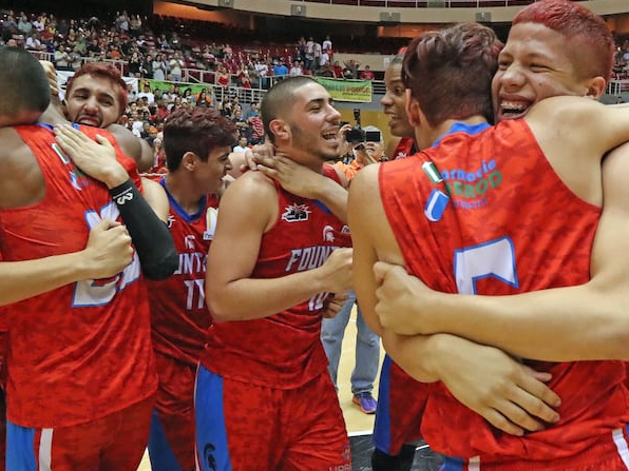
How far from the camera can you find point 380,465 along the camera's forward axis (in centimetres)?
294

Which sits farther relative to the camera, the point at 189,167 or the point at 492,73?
the point at 189,167

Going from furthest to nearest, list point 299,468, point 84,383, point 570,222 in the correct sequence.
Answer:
1. point 299,468
2. point 84,383
3. point 570,222

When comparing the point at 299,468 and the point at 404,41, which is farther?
the point at 404,41

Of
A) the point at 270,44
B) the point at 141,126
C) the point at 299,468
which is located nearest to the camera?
the point at 299,468

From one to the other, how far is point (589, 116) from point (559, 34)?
0.78 feet

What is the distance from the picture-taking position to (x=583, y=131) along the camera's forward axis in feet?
4.55

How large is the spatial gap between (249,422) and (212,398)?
0.17m

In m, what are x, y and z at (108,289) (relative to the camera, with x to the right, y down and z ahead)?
(-0.65, 0.17, 2.14)

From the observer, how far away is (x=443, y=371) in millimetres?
1417

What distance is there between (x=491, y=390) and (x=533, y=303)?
196 millimetres

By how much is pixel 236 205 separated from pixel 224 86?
17.6 m

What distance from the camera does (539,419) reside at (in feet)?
4.63

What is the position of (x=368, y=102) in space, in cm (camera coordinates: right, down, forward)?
(181, -446, 2302)

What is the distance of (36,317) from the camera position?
2.03 metres

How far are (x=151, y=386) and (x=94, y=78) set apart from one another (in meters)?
1.47

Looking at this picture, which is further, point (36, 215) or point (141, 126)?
point (141, 126)

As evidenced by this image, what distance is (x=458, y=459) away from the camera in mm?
1535

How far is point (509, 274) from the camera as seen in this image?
4.70 feet

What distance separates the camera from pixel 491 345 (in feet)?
4.56

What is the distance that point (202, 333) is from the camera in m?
3.06

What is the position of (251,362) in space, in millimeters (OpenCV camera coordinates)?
(-232, 470, 2520)

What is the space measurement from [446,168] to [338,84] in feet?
70.4
